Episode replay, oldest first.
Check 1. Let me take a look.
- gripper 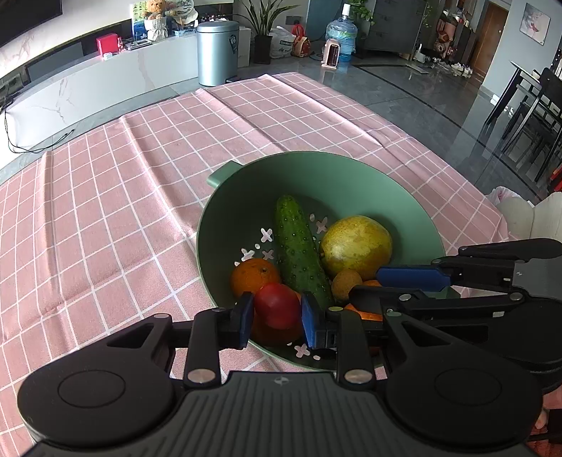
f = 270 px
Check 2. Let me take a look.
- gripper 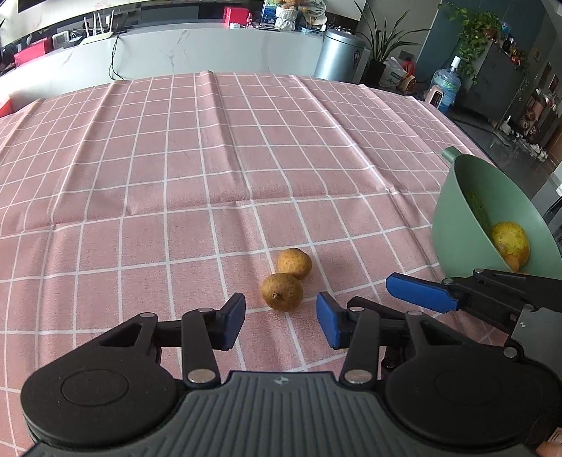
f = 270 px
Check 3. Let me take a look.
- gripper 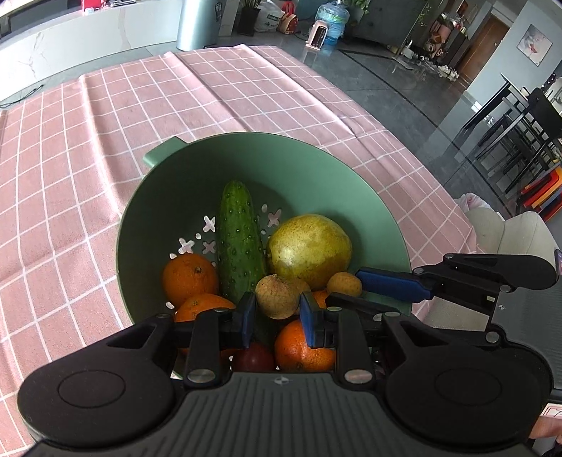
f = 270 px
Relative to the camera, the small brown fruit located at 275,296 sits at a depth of 14.4 cm.
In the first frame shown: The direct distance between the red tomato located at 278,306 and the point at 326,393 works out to 8.5 cm.
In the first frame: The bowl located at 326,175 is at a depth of 26.4 cm.
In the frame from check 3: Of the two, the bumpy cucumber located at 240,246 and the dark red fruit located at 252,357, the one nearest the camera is the dark red fruit.
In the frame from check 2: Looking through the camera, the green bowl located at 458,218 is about 18.6 cm away.
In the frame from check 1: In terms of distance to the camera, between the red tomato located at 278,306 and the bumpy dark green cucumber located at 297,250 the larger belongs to the bumpy dark green cucumber.
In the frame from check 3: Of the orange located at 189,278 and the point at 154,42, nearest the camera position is the orange located at 189,278.
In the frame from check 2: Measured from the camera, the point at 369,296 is 20.2 cm away.
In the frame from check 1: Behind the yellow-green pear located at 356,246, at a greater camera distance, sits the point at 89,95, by 87.1 cm.
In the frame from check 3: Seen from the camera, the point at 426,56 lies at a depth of 339.2 cm.
